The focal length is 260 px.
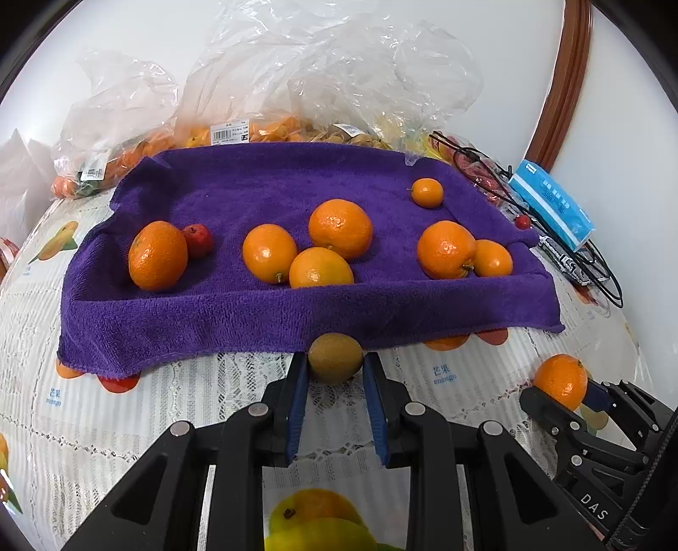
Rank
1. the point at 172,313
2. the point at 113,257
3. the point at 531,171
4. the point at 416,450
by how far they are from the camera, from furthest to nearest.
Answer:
the point at 531,171, the point at 113,257, the point at 172,313, the point at 416,450

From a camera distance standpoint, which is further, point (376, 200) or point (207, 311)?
point (376, 200)

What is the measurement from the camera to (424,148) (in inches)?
9.84

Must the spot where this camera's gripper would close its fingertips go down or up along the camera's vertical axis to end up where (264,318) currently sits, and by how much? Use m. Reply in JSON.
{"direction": "up", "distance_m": 0.024}

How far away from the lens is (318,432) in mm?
109

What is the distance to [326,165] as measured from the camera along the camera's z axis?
25.7 centimetres

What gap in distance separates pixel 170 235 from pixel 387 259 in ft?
0.478

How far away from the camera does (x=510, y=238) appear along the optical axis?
0.622 ft

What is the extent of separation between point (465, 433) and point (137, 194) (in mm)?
246

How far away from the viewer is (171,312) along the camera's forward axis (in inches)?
3.84

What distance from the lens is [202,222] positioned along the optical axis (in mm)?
183

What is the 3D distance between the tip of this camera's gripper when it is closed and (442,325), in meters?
0.067

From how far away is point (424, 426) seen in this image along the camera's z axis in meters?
0.066

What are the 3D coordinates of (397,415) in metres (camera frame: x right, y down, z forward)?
(0.019, 0.037, 0.073)

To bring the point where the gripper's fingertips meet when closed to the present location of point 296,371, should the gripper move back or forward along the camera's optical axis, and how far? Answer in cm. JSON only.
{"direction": "back", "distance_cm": 3.1}

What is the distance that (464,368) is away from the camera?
0.465 feet

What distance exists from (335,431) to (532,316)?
173 mm

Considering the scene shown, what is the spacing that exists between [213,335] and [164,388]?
0.044 m

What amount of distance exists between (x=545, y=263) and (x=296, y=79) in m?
0.360

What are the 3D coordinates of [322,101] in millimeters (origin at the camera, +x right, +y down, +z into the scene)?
(-15, -241, 260)

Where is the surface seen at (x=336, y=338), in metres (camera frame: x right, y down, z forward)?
(0.001, 0.020, 0.115)

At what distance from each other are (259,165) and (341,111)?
14.3cm

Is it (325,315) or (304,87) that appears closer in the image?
(325,315)

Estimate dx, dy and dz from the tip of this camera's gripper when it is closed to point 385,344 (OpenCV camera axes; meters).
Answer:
(0.028, -0.007, 0.010)

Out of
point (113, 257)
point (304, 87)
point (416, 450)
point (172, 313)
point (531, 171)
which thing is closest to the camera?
point (416, 450)

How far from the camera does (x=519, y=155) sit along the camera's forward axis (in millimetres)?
458

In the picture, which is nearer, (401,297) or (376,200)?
(401,297)
